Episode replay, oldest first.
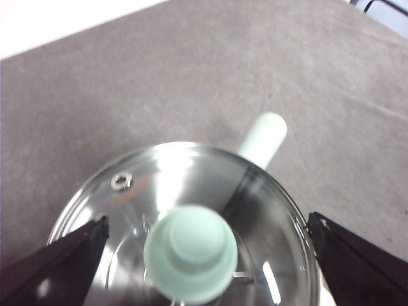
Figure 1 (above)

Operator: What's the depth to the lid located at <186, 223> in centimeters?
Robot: 14.2
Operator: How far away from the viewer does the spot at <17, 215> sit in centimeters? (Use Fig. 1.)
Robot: 30.6
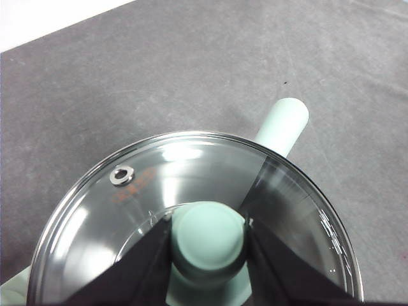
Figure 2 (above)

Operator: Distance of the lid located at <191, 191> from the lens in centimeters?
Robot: 18.3
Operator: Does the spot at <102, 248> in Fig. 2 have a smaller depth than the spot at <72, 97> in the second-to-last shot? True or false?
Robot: true
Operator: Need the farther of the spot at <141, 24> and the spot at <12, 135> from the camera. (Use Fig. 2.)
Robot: spot at <141, 24>
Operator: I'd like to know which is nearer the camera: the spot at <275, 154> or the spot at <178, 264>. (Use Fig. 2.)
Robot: spot at <178, 264>
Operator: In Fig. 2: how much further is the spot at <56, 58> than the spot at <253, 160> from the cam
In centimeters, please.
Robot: 21.7
